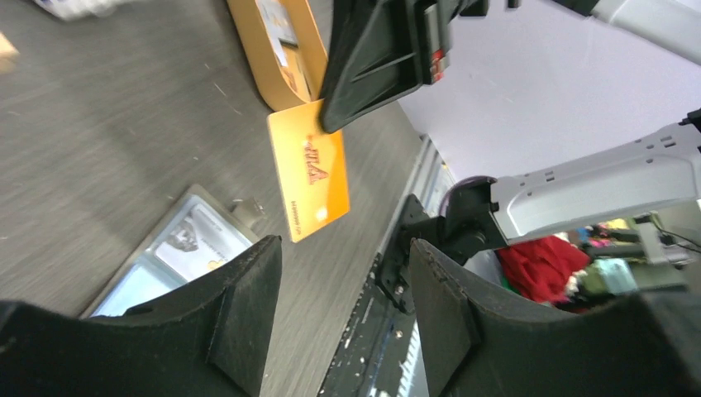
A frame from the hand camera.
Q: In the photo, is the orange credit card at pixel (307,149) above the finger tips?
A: Yes.
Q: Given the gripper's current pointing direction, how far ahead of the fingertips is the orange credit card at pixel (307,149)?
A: 8 centimeters.
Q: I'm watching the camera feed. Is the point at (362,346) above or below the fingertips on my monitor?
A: Below.
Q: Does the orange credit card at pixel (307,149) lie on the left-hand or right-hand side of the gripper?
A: Left.
